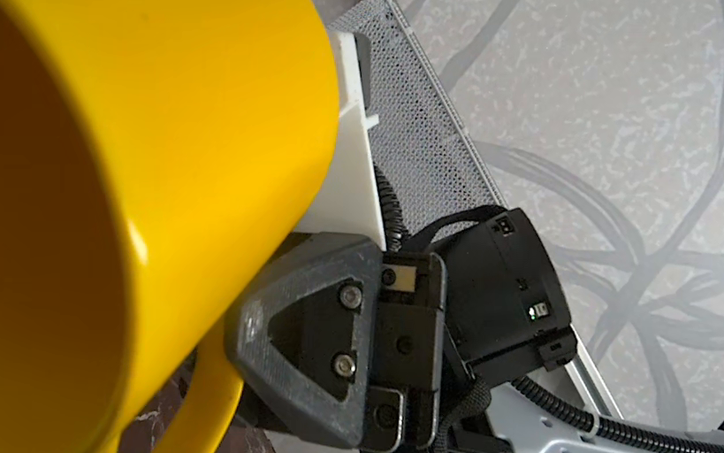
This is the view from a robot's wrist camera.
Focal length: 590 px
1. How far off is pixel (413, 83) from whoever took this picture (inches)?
~28.1 in
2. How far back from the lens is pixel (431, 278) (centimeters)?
~22.7 cm
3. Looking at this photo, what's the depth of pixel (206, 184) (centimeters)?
~7.9 cm
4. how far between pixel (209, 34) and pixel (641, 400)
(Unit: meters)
~0.797 m
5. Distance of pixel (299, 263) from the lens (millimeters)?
~186 mm
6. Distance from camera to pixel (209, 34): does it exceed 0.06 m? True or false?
true
